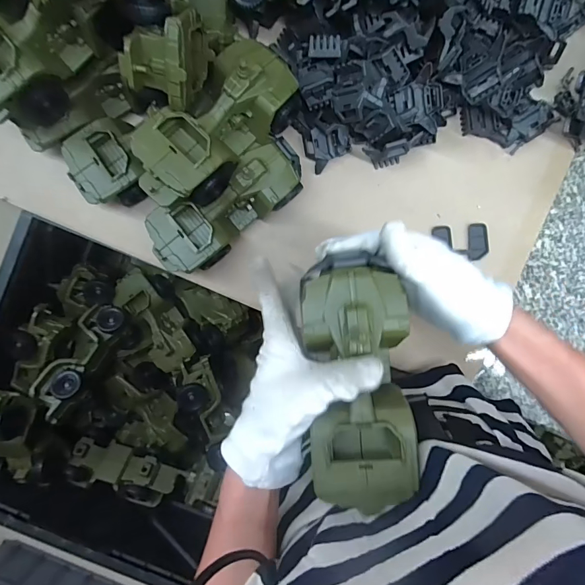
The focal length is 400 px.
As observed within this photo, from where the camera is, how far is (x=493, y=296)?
0.308 meters

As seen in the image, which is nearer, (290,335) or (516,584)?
(516,584)

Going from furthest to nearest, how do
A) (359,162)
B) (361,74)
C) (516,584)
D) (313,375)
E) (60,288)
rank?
(60,288) > (359,162) > (361,74) > (313,375) > (516,584)

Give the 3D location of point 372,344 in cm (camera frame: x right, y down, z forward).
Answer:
(5.8, 3.8, 28.6)

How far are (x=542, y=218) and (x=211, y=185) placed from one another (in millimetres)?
408

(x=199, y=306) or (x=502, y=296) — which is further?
(x=199, y=306)

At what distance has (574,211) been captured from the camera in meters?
0.499

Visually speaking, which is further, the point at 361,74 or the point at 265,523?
the point at 361,74

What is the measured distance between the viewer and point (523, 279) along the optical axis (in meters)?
0.502

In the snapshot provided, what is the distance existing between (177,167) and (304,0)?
22.6cm

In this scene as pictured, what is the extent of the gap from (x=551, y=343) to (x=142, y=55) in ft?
1.369

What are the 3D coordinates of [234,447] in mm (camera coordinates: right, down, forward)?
(-44, 119, 304)

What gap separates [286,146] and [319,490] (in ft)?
1.126

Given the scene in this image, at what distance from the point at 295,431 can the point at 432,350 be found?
27.8 centimetres

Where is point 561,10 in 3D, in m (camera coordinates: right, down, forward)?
(0.298, -0.312, 0.441)

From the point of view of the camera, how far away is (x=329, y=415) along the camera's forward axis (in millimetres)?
301

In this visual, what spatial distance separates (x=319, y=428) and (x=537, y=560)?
151 mm

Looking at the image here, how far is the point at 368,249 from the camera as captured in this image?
31.5 centimetres

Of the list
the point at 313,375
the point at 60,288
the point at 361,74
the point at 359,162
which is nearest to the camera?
the point at 313,375

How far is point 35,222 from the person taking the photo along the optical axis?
56.3 cm

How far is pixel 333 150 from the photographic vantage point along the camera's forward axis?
18.90 inches

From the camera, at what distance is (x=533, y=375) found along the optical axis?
31.7cm

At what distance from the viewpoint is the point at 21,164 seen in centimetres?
49.5
